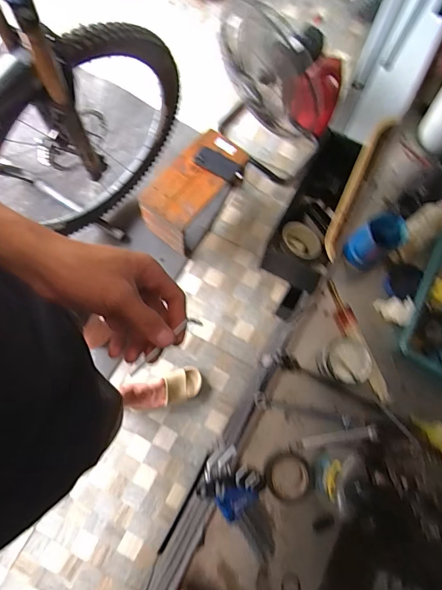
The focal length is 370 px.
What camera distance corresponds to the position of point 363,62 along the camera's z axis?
1.32 meters

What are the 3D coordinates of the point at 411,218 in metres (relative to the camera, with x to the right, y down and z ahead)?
(0.275, -0.110, 0.533)

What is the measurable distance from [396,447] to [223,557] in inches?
9.84

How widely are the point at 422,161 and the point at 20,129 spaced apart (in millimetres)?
882

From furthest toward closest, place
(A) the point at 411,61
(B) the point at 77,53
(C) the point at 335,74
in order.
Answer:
(C) the point at 335,74, (A) the point at 411,61, (B) the point at 77,53

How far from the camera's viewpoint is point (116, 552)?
121.4 centimetres

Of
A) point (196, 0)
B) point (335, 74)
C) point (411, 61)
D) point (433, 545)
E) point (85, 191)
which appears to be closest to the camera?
point (433, 545)

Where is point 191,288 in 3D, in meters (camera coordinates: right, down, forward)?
(-0.117, -0.025, 1.481)

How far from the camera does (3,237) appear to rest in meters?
0.30

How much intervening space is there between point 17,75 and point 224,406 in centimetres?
111.7

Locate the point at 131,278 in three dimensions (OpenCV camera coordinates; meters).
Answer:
(-0.081, -0.014, 0.332)

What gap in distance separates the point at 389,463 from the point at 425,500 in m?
0.06

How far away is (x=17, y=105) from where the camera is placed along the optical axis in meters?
0.77

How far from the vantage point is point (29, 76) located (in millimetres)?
747

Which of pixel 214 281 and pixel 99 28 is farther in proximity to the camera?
pixel 214 281

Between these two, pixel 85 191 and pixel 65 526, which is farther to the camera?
pixel 85 191

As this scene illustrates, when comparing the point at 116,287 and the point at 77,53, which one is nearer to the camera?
the point at 116,287

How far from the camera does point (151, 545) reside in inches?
47.95

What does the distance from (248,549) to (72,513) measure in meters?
1.05

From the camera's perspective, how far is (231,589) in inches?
16.97

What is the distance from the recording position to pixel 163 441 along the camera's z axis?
1.32 meters

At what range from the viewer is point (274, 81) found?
4.400 ft

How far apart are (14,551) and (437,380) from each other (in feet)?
4.53
